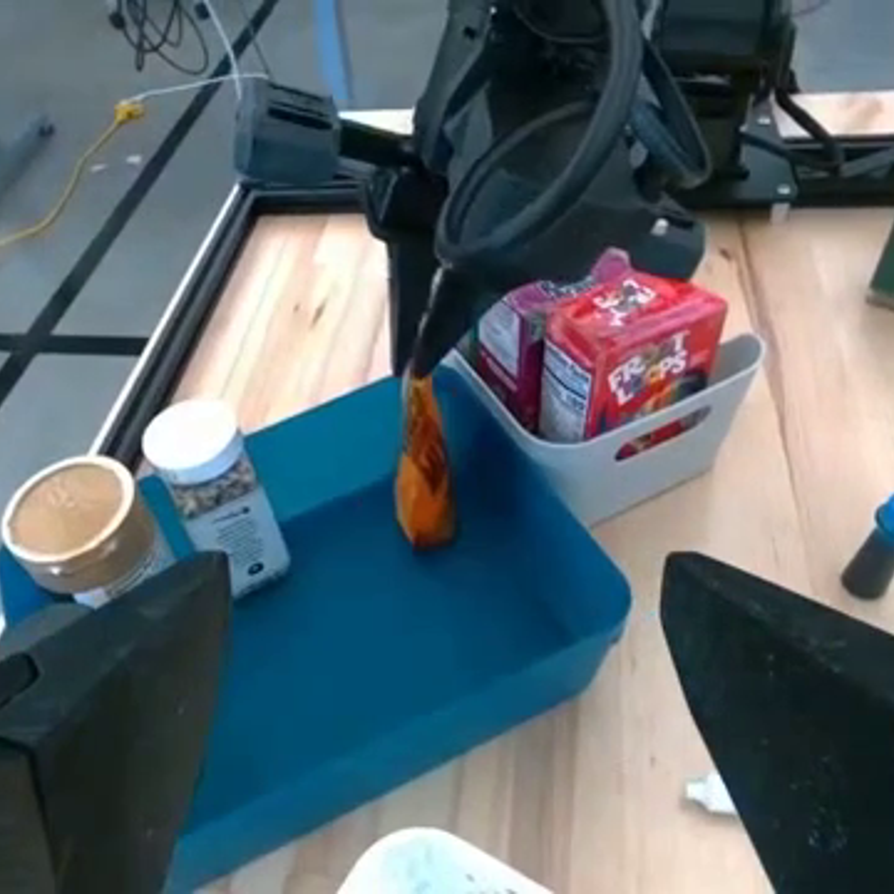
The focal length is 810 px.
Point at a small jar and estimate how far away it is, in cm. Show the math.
Position in the image: (192, 443)
Endpoints: (181, 515), (256, 474)
Apparent span = sqrt((256 - 181)^2 + (515 - 474)^2) = 85 px
True span: about 3.9 cm
Depth = focal length * true span / apparent span = 810 * 3.9 / 85 = 37.2 cm
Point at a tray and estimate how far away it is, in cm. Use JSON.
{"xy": [403, 649], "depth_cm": 40.5}
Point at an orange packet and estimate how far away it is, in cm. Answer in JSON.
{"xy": [425, 500], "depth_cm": 41.6}
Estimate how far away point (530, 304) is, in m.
0.38
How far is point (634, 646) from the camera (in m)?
0.39
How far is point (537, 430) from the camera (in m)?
0.42
